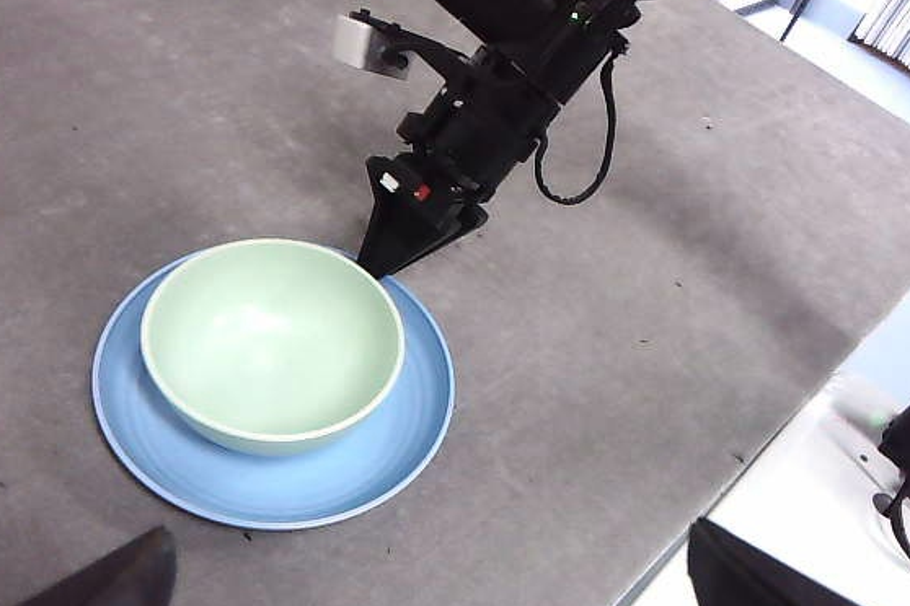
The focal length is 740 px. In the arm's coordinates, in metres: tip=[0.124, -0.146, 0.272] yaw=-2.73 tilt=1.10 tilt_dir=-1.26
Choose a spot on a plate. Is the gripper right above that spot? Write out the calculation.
Plate: pixel (405, 424)
Where the gripper would land: below the image
Offset right in the image ≈ 0.026 m
Offset up in the image ≈ 0.207 m
Image right, in the arm's axes = (cos(yaw), sin(yaw)) = (cos(-2.73), sin(-2.73)) = (-0.916, -0.400)
Image up, in the arm's axes = (-sin(yaw), cos(yaw)) = (0.400, -0.916)
Move = offset right * image right + offset up * image up = 0.026 * (-0.916, -0.400) + 0.207 * (0.400, -0.916) = (0.059, -0.200) m
New position = tip + move = (0.124, -0.146) + (0.059, -0.200) = (0.183, -0.346) m
Distance to move = sqrt(0.059^2 + (-0.200)^2) = 0.209 m
Lined up (within 0.02 m)? 0.209 >= 0.02, so no
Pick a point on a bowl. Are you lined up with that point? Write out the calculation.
Bowl: pixel (273, 339)
Where the gripper would land: below the image
Offset right in the image ≈ -0.057 m
Offset up in the image ≈ 0.259 m
Image right, in the arm's axes = (cos(yaw), sin(yaw)) = (cos(-2.73), sin(-2.73)) = (-0.916, -0.400)
Image up, in the arm's axes = (-sin(yaw), cos(yaw)) = (0.400, -0.916)
Move = offset right * image right + offset up * image up = -0.057 * (-0.916, -0.400) + 0.259 * (0.400, -0.916) = (0.156, -0.214) m
New position = tip + move = (0.124, -0.146) + (0.156, -0.214) = (0.280, -0.360) m
Distance to move = sqrt(0.156^2 + (-0.214)^2) = 0.265 m
Lined up (within 0.02 m)? 0.265 >= 0.02, so no
